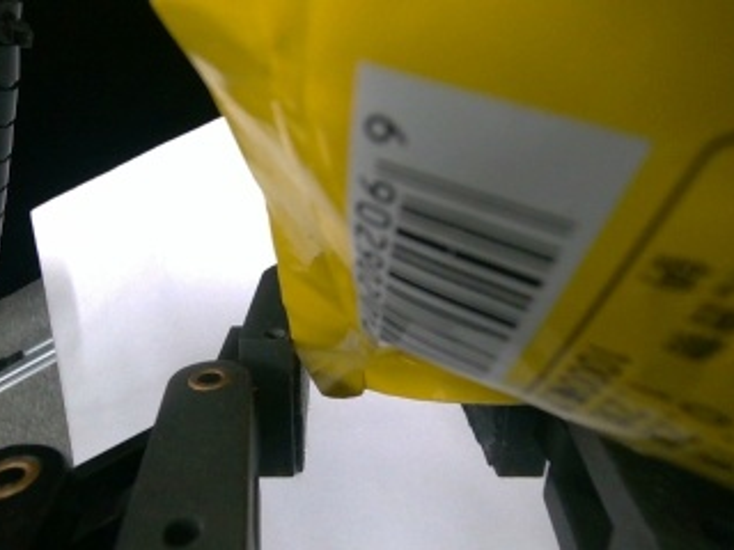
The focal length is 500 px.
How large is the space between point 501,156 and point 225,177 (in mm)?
310

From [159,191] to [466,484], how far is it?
0.878 ft

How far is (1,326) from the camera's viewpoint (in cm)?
122.4

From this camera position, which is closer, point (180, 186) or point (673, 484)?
point (673, 484)

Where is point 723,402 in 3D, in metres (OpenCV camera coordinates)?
(0.040, 0.014, 0.058)

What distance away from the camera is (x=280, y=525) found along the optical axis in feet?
0.60

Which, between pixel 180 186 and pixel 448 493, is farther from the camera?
pixel 180 186

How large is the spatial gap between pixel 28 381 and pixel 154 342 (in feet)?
3.70

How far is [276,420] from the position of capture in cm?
7.9

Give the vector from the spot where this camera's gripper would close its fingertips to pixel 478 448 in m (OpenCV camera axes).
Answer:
(0.038, 0.058, 0.075)

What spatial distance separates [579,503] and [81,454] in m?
0.22

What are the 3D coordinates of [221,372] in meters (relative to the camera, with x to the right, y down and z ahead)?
(-0.021, 0.014, 0.072)

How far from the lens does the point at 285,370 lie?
7.7 cm

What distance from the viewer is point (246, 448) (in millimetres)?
58

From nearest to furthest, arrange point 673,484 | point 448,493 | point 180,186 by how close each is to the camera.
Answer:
point 673,484 → point 448,493 → point 180,186

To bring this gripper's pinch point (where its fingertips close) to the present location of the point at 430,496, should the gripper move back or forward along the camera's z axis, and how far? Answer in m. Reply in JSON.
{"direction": "forward", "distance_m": 0.067}

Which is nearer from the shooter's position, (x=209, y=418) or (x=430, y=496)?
(x=209, y=418)

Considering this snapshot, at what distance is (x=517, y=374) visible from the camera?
0.211ft

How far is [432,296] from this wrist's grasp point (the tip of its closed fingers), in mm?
58

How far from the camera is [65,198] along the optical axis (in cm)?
34.6

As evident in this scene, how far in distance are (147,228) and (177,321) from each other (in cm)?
8.6

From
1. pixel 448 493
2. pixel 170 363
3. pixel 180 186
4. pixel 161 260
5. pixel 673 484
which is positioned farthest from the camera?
pixel 180 186

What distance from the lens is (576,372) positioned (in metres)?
0.07

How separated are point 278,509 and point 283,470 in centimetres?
12.0

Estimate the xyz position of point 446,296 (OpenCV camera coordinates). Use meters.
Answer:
(0.008, 0.002, 0.054)

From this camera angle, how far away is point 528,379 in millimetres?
69

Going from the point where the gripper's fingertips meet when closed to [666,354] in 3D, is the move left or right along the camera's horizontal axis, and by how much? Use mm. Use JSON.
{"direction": "right", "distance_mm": 30}
